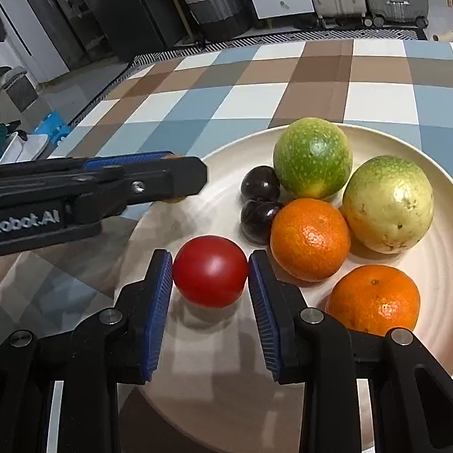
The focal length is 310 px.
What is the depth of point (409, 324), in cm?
9.1
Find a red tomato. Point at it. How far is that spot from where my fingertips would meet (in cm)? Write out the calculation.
Where the fingertips would meet: pixel (211, 268), depth ≈ 12.9 cm
Red tomato: pixel (210, 278), depth ≈ 11.2 cm
Ahead = object depth − fingertip depth = 11.2 − 12.9 = -1.7 cm
Right of the fingertips ≈ -0.1 cm
Down from the fingertips ≈ -0.1 cm
Total distance = √(ahead² + right² + down²) = √((-1.7)² + (-0.1)² + (-0.1)²) = 1.7 cm
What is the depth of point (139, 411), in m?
0.128
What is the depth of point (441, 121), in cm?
18.7
